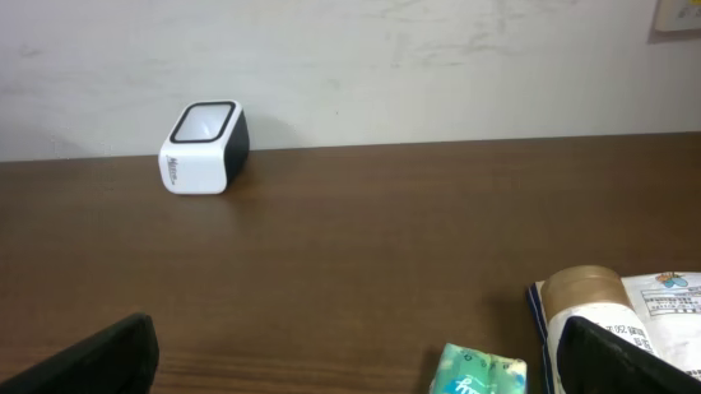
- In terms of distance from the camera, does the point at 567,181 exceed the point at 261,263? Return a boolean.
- True
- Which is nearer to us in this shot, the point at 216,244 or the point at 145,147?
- The point at 216,244
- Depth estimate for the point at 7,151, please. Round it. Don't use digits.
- Seventy-one centimetres
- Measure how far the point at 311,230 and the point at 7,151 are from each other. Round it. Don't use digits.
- Sixty-two centimetres
